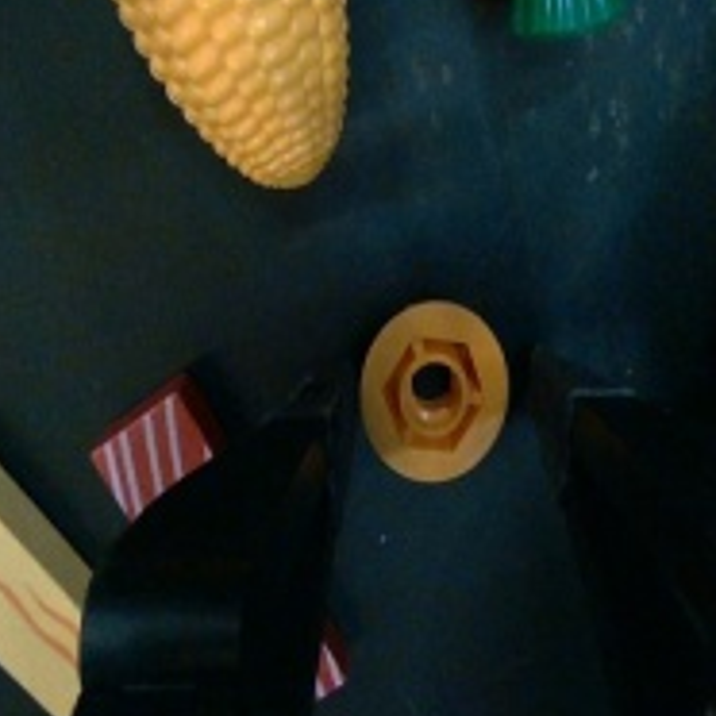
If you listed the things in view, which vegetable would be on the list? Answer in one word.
Corn
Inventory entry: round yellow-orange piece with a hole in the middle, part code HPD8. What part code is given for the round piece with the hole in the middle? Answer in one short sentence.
Its part code is HPD8.
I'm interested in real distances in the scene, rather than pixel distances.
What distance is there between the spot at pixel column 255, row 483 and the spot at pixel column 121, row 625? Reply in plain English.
It's about 25 mm.
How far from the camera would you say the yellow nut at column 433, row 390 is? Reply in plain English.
149 mm.
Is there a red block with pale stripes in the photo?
Yes, there is.
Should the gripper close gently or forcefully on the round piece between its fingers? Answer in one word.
Gently
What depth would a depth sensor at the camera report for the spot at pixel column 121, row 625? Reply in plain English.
Approximately 75 mm.
